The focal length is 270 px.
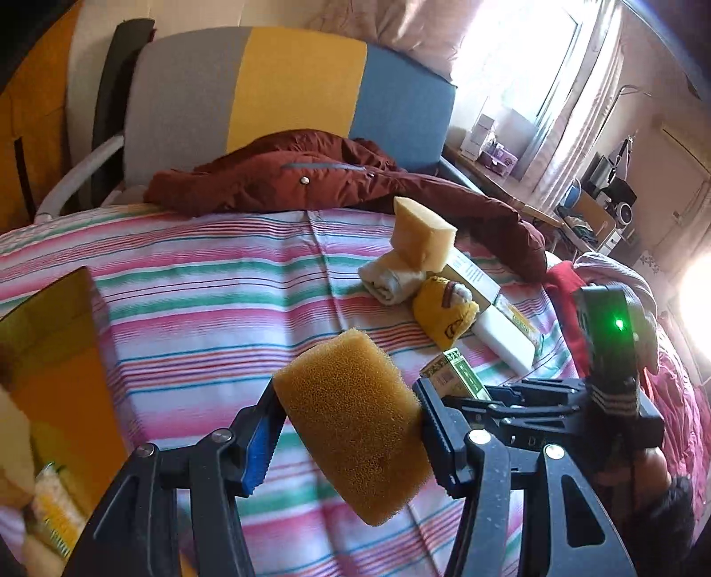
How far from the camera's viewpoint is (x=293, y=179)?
0.311 metres

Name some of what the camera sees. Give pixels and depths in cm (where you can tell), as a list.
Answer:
- striped cloth [200,284]: 23.9 cm
- rolled white cloth [391,278]: 26.7 cm
- orange container [58,377]
- yellow sponge [356,422]: 9.1 cm
- dark red jacket [289,178]: 30.7 cm

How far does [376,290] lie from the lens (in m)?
0.284

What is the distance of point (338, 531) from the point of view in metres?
0.144

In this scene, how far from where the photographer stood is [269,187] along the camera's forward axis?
0.983ft

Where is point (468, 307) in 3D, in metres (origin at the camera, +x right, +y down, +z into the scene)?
(0.121, -0.002, 0.260)

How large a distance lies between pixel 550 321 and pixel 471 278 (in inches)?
8.95

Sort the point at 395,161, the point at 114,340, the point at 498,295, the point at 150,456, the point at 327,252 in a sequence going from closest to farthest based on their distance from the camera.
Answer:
the point at 150,456
the point at 114,340
the point at 327,252
the point at 498,295
the point at 395,161

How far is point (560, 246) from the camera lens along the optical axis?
4.644 ft

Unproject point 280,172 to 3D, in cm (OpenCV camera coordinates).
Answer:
(-8.4, -16.7, 29.5)

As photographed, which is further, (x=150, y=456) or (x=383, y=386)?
(x=383, y=386)

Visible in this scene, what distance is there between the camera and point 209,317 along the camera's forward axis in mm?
221

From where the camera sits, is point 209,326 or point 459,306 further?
point 459,306

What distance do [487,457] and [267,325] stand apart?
21.1cm

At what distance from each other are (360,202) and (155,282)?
0.998ft

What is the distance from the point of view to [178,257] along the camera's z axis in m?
0.251

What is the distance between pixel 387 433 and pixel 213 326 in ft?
0.603

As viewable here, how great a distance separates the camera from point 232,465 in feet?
0.218
